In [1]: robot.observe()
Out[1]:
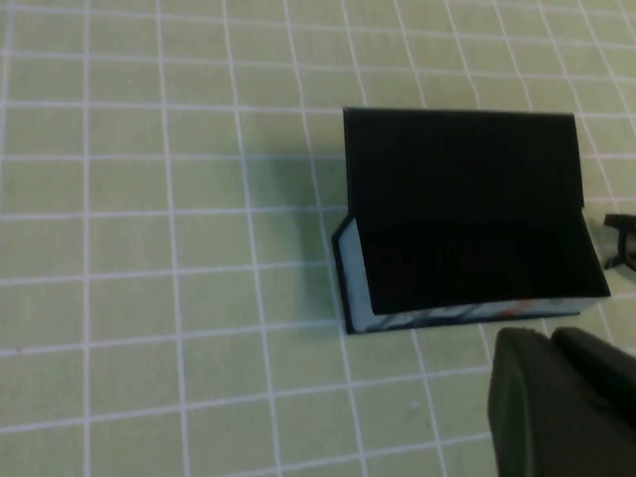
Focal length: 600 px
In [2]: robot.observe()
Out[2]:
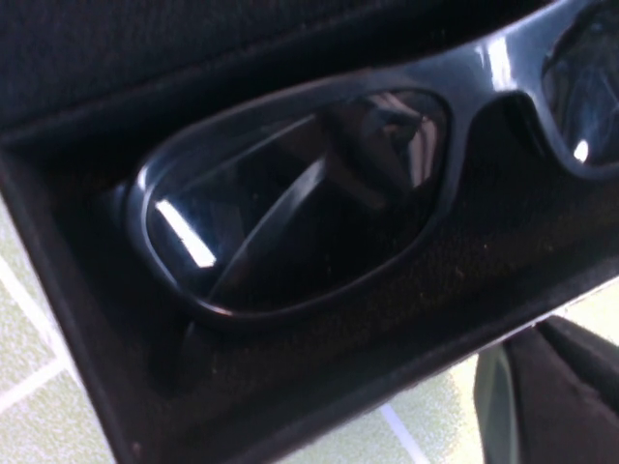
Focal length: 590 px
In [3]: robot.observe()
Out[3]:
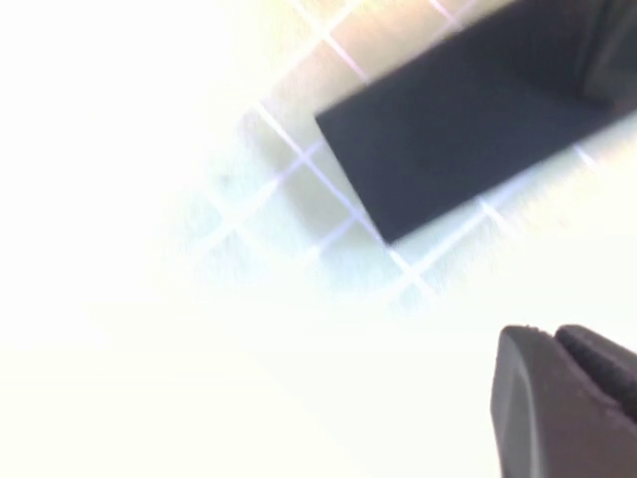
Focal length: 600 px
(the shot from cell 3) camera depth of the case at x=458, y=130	0.254 m.
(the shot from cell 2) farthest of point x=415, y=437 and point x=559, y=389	Point x=415, y=437.
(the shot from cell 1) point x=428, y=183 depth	0.372 m.
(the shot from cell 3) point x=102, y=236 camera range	0.314 m.
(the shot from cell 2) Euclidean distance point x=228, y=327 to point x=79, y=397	0.047 m.
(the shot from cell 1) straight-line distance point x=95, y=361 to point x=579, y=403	0.285 m.
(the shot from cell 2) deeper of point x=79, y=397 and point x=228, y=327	Point x=79, y=397.
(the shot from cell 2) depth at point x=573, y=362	0.091 m.
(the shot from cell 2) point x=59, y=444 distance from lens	0.118 m.
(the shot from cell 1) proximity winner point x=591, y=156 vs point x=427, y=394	Point x=427, y=394.
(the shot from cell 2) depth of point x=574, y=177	0.104 m.
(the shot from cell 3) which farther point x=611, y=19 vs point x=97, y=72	Point x=97, y=72.
